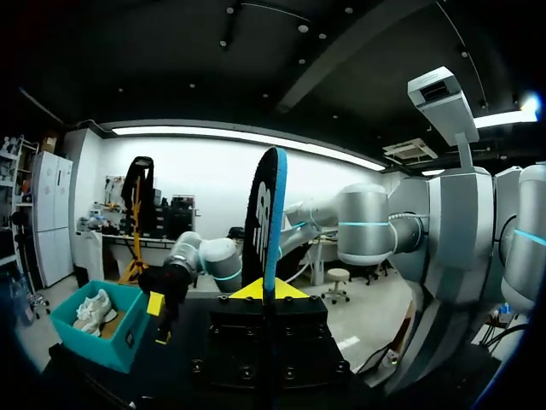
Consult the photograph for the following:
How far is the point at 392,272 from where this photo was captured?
3.181 metres

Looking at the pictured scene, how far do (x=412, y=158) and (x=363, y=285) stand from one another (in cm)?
276.6

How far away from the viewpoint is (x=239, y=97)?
9.249ft

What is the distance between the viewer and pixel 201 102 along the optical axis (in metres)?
2.575

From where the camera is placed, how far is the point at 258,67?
203.5 cm

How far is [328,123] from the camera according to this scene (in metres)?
3.415

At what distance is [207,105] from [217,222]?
2070mm

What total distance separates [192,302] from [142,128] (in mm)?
2940

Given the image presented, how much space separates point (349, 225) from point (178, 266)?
40.4 cm

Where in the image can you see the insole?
(265, 213)

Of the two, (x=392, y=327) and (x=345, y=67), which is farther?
(x=345, y=67)

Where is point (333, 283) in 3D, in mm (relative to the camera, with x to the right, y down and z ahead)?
(1121, 1322, 2925)

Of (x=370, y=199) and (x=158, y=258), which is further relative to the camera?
(x=158, y=258)

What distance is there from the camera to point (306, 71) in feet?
5.647

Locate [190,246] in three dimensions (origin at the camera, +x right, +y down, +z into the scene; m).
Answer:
(-0.234, 0.106, 0.477)

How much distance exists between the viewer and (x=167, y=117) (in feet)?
7.752

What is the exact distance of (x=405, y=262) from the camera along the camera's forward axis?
18.01 inches

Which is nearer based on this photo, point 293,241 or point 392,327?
point 293,241
